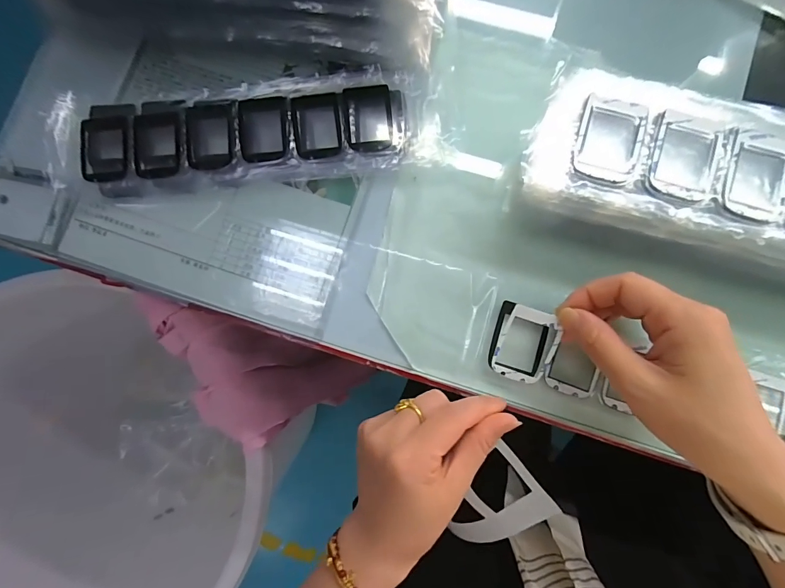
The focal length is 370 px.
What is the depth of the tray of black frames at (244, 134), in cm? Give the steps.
Edges: (79, 153), (409, 127)
Actual size ≈ 25.9 cm
Size in the image = sqrt((409 - 79)^2 + (153 - 127)^2) = 331 px
Depth = focal length * actual size / size in the image = 370 * 25.9 / 331 = 29.0 cm
